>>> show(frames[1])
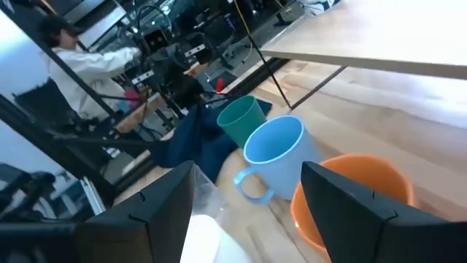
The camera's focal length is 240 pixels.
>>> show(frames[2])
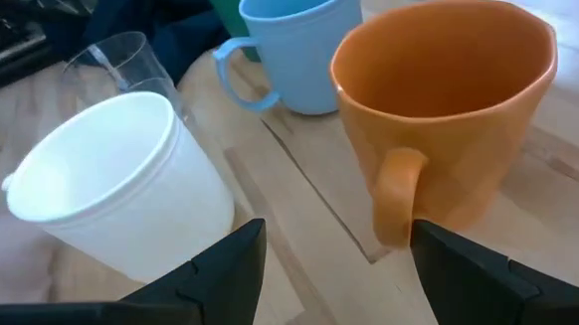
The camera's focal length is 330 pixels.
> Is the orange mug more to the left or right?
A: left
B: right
B: right
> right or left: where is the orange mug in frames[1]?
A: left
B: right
B: right
